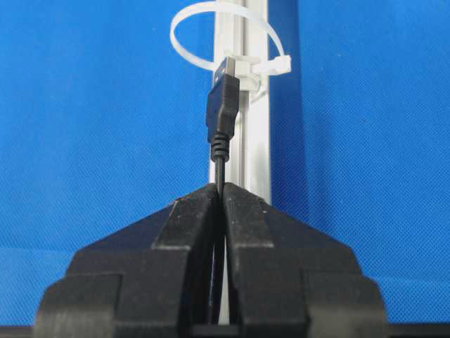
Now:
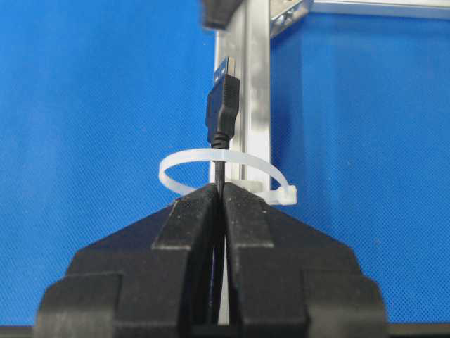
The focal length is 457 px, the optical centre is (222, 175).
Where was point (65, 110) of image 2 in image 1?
[84, 14]
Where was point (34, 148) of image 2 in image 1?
[57, 46]
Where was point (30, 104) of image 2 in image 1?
[52, 10]
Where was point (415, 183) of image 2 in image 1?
[398, 71]
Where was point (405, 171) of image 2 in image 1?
[390, 62]
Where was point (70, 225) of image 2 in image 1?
[92, 108]
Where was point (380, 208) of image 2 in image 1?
[366, 91]
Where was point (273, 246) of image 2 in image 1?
on the gripper
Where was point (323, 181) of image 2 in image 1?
[316, 70]
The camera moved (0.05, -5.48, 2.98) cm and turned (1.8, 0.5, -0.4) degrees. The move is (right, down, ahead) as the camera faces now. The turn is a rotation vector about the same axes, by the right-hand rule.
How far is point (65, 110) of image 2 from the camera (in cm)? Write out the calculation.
Same point in image 1: (84, 14)
Lens distortion: small
Without the rotation = (84, 14) rotated by (-1.8, -0.5, 0.4) degrees = (82, 29)
Disparity in y = 29 - 110 = -81 px
Pixels from centre = 29 - 175 = -146 px
Depth = (focal length · move down - pixels from centre · move ahead) / disparity = (457 · (-5.48) - (-146) · 2.98) / (-81) = (-2504.36 - (-435.08)) / (-81) = -2069.28 / (-81) = 25.5 cm
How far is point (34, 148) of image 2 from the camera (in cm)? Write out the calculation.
Same point in image 1: (57, 46)
Lens distortion: small
Without the rotation = (57, 46) rotated by (-1.8, -0.5, 0.4) degrees = (55, 60)
Disparity in y = 60 - 148 = -88 px
Pixels from centre = 60 - 175 = -115 px
Depth = (focal length · move down - pixels from centre · move ahead) / disparity = (457 · (-5.48) - (-115) · 2.98) / (-88) = (-2504.36 - (-342.7)) / (-88) = -2161.66 / (-88) = 24.6 cm
